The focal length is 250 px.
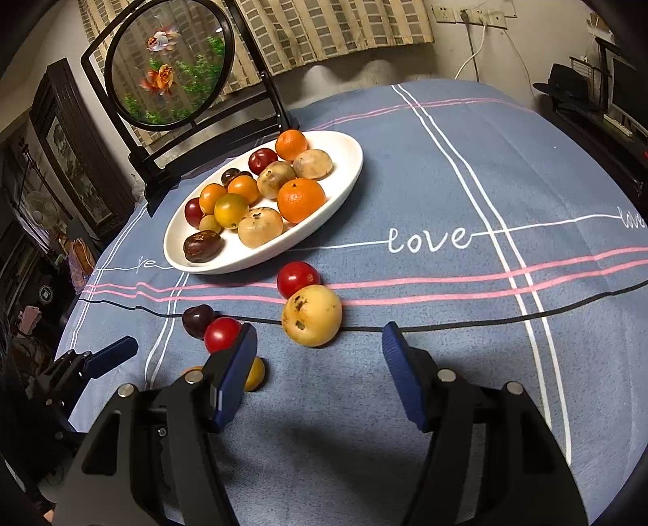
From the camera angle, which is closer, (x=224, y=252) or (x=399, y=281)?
(x=399, y=281)

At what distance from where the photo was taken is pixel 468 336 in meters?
0.12

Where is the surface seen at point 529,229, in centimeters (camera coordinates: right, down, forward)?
(16.0, -2.7, 14.0)

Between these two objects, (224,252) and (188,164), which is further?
(188,164)

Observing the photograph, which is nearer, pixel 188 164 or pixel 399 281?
pixel 399 281

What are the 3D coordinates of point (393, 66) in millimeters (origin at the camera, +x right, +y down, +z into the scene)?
(288, -781, 718)

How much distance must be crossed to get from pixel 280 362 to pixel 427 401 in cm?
11.1

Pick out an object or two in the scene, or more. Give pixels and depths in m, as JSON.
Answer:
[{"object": "speckled yellow fruit", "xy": [311, 323], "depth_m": 0.135}]

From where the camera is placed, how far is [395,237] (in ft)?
0.61

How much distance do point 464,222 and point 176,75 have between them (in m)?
0.50

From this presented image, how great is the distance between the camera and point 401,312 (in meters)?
0.15

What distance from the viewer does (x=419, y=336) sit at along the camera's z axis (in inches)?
5.31

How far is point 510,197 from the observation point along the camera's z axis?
162mm

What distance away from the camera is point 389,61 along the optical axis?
0.70 metres

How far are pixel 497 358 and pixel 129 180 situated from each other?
1.83 m

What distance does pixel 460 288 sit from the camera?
142mm

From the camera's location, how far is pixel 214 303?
0.21m

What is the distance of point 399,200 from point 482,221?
0.250ft
